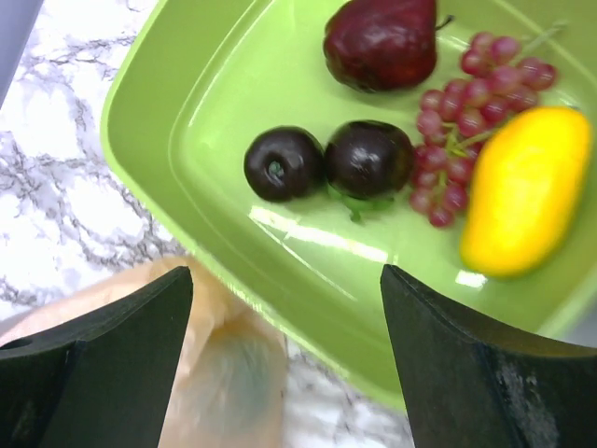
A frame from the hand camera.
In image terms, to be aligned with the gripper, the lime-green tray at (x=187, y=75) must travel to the right.
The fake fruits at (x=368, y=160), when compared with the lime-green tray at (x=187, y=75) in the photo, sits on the right.
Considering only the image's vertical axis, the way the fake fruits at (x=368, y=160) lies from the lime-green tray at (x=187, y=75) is down.
